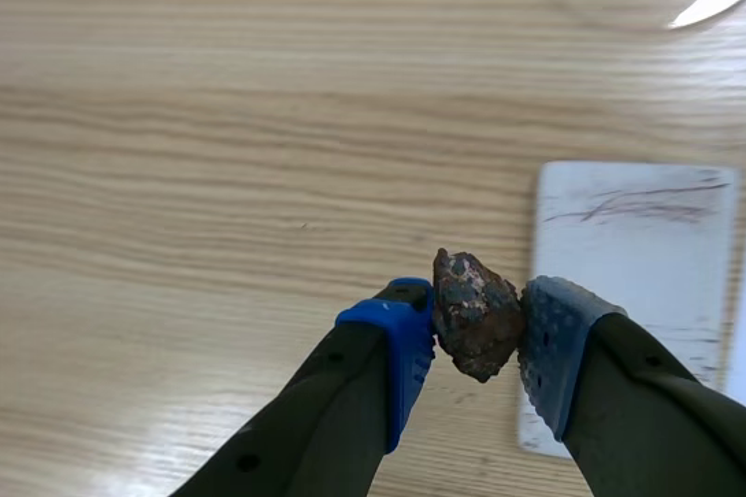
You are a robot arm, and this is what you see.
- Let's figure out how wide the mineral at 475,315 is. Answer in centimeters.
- roughly 2.2 centimeters
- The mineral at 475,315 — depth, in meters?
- roughly 0.125 meters
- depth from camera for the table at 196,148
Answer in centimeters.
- roughly 21.5 centimeters
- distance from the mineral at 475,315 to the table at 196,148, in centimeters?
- roughly 15.3 centimeters
